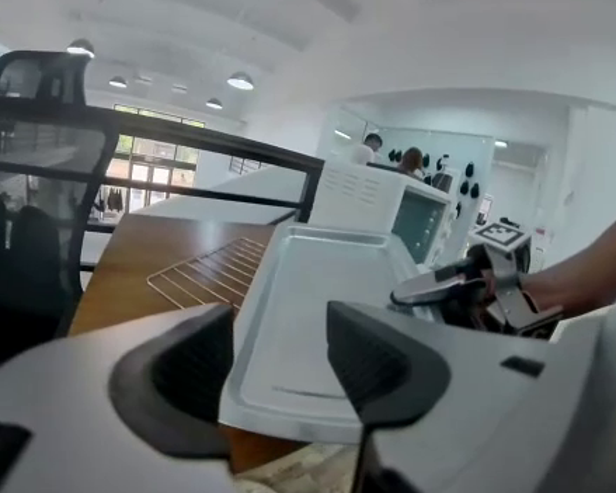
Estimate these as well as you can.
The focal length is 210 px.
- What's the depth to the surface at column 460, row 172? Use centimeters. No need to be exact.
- 329 cm
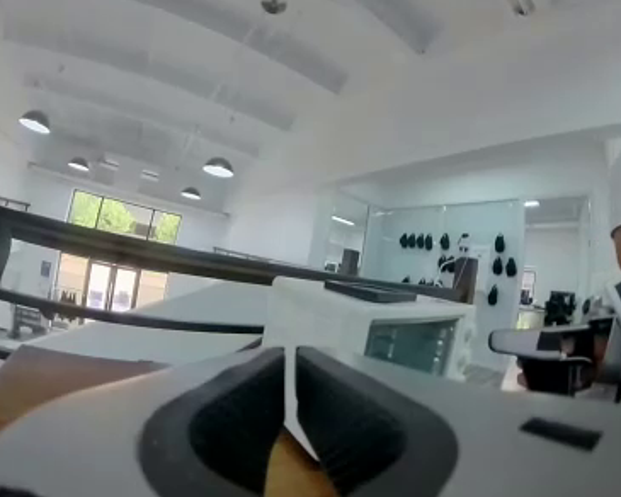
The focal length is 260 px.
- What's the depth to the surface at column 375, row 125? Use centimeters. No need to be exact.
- 288 cm
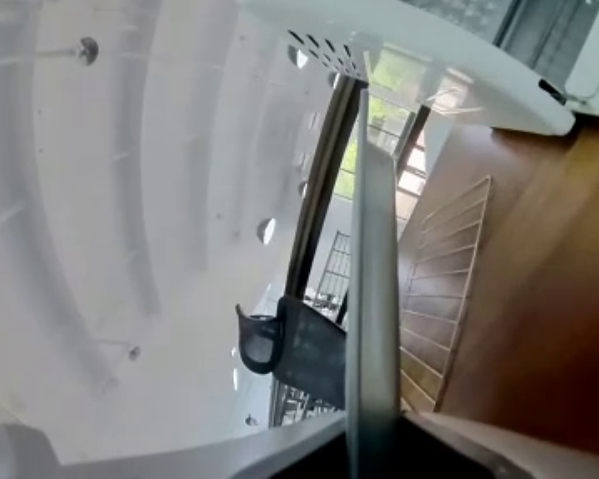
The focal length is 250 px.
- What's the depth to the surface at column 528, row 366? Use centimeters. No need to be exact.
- 11 cm
